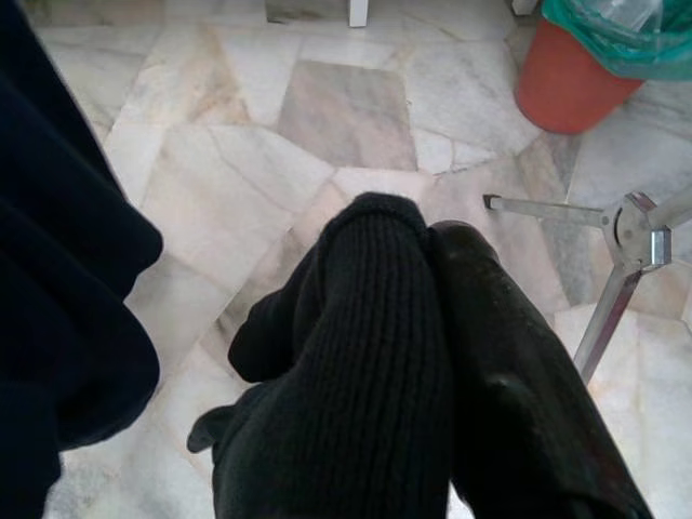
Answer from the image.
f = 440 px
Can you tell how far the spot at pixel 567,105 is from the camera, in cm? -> 80.2 centimetres
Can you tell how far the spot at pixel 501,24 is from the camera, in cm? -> 97.3 centimetres
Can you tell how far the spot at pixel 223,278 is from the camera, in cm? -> 73.5 centimetres
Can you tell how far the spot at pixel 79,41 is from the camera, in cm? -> 91.2 centimetres
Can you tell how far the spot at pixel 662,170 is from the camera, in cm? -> 85.6 centimetres
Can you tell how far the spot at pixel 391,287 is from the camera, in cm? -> 6.3 centimetres
